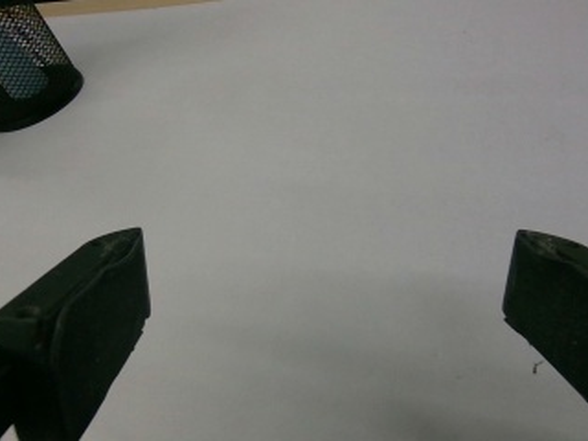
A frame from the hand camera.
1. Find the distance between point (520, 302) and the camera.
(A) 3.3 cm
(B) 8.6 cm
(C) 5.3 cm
(B)
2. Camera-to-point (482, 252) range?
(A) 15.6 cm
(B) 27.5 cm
(A)
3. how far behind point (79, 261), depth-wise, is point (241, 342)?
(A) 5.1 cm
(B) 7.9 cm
(B)
